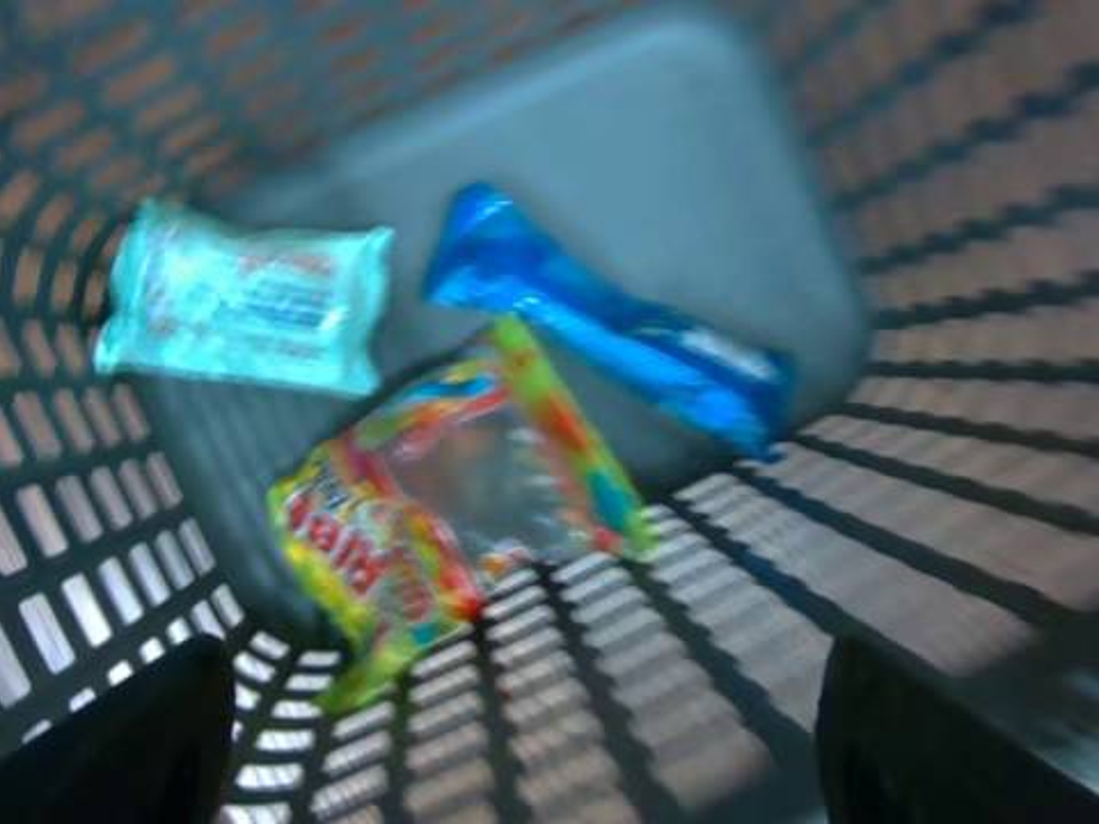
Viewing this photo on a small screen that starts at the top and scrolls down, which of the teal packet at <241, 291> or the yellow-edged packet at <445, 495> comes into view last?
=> the yellow-edged packet
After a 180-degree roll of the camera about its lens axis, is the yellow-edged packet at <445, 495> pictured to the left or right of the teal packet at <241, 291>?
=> left
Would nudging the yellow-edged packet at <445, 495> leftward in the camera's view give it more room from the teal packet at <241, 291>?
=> no
